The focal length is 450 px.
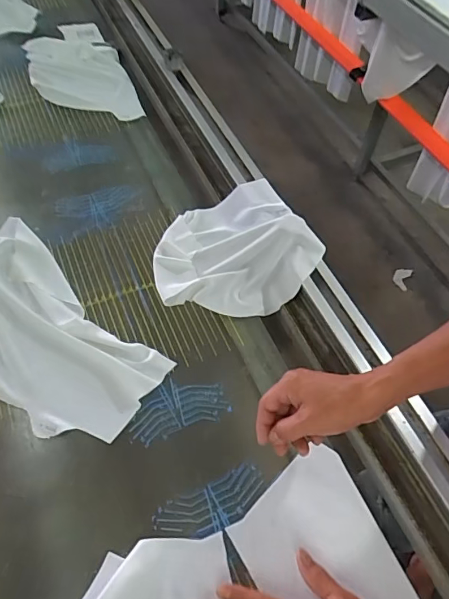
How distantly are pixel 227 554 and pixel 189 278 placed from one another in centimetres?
35.7

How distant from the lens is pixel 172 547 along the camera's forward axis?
1.549 ft

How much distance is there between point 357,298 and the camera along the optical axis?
1.618m

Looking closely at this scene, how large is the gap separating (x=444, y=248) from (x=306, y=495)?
1527 mm

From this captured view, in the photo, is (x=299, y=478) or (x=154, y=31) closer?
(x=299, y=478)

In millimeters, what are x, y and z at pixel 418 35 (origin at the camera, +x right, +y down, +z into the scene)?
(510, -694, 1196)

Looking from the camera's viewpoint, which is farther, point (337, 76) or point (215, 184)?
point (337, 76)

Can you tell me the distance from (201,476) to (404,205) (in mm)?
1684

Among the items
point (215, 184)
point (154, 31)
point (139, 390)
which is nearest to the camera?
point (139, 390)

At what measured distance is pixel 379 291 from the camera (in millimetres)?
1632

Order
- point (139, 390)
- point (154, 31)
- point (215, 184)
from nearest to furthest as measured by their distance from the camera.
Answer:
point (139, 390) < point (215, 184) < point (154, 31)

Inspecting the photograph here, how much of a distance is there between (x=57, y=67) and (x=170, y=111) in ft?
0.872

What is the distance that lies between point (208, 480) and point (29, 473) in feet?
0.656

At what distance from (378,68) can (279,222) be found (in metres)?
0.919

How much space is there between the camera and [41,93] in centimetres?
91.1

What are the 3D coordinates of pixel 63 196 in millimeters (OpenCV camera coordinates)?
(-266, -169, 748)

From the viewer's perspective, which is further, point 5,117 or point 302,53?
point 302,53

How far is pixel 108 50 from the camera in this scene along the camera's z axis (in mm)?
996

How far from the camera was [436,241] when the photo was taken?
5.848 ft

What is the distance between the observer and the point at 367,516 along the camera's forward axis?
0.500m

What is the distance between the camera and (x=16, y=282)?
641mm

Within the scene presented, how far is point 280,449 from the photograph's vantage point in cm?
50.2

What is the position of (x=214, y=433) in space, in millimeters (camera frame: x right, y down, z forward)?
(-13, 161, 547)
